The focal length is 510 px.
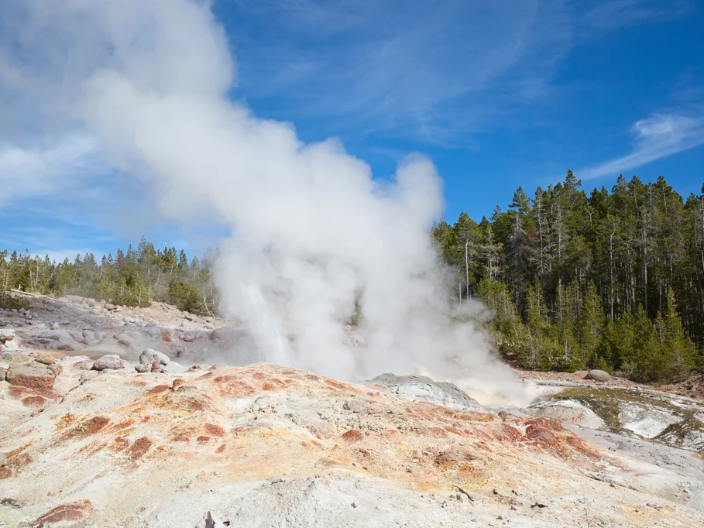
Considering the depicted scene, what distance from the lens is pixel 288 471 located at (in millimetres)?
7636

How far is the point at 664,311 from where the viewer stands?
41.3 m

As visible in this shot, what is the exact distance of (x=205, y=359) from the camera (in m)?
21.3

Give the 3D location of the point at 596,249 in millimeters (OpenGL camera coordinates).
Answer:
(24968, 1457, -51799)

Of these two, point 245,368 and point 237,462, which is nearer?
point 237,462

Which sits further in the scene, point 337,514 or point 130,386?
point 130,386

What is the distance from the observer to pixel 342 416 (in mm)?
10304

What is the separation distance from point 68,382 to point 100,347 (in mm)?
8742

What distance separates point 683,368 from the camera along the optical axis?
26465 millimetres

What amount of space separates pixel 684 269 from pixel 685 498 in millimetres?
39177

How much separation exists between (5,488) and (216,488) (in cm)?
342

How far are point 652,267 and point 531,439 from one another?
4143cm

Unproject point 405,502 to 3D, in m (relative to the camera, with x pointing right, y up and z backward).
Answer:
(0.70, -3.12, -6.62)

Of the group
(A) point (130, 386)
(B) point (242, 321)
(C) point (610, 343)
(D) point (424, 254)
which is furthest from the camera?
(C) point (610, 343)

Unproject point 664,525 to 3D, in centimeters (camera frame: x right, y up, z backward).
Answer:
(408, -341, -663)

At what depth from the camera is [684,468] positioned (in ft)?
37.6

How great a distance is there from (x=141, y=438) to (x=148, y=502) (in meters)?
1.76

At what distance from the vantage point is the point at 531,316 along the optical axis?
36415 millimetres

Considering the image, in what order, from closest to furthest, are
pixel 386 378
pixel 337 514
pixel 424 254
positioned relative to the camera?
1. pixel 337 514
2. pixel 386 378
3. pixel 424 254

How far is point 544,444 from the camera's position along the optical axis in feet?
33.8

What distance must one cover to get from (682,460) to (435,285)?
14.4 m

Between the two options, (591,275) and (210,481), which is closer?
(210,481)

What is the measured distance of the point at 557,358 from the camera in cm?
3207
